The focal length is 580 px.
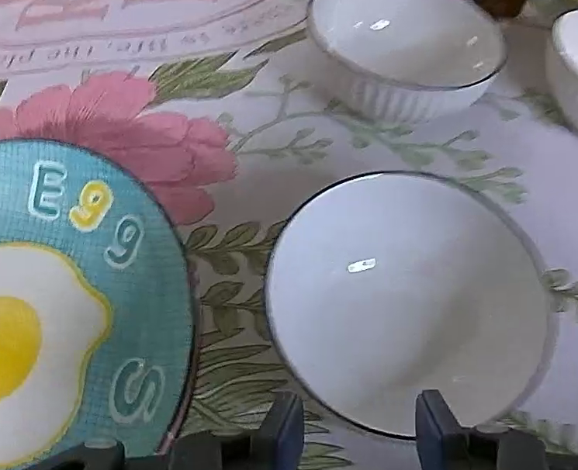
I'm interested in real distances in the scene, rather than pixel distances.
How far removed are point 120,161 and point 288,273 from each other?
148mm

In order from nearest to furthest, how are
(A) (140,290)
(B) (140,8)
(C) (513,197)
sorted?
(A) (140,290) < (C) (513,197) < (B) (140,8)

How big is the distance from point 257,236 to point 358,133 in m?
0.098

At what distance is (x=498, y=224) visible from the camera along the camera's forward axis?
237 millimetres

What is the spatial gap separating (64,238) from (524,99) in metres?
0.315

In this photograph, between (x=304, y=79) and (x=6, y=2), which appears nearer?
(x=304, y=79)

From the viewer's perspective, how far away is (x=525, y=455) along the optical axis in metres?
0.085

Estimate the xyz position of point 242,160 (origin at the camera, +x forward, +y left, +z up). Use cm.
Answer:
(33.1, 2.7, 4.3)

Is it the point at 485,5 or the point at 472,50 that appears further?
the point at 485,5

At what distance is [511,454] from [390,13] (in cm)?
32.7

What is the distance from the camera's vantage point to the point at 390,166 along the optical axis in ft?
1.101

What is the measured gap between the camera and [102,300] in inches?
9.95

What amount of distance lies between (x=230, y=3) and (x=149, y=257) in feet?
0.834

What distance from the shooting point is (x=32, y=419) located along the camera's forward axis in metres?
0.220

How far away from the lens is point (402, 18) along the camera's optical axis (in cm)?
35.8

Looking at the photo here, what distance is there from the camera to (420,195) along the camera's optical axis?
0.815 ft

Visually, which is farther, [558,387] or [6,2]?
[6,2]

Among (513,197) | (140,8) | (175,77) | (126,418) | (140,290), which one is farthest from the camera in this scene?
(140,8)

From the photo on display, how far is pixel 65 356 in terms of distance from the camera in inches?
9.31

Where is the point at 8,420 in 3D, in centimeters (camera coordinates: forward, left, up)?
(21.8, 12.2, -7.7)

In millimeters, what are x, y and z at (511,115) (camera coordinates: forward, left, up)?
(371, -151, 84)

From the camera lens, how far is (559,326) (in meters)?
0.283

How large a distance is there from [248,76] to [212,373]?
20.1 cm
